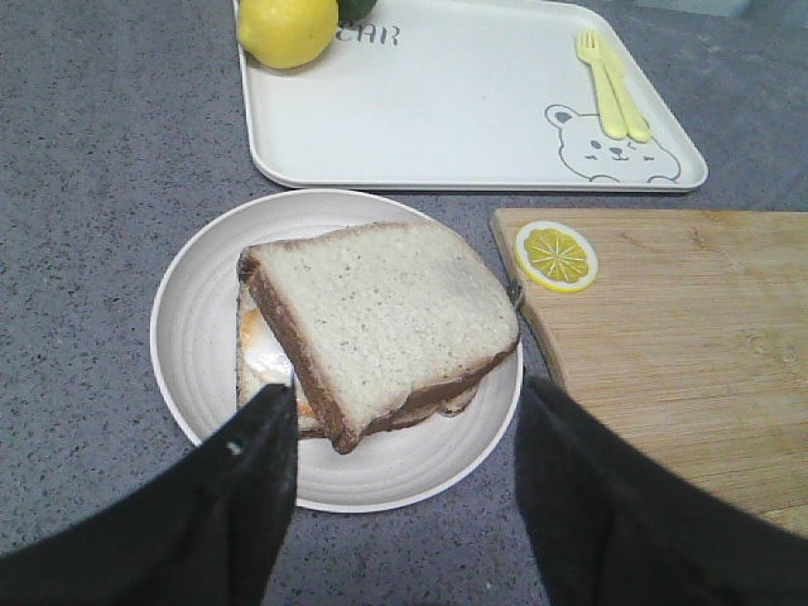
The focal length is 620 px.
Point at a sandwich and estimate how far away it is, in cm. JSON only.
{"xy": [368, 331], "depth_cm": 30.3}
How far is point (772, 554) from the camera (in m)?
0.065
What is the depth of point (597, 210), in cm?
45.8
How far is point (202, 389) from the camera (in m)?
0.312
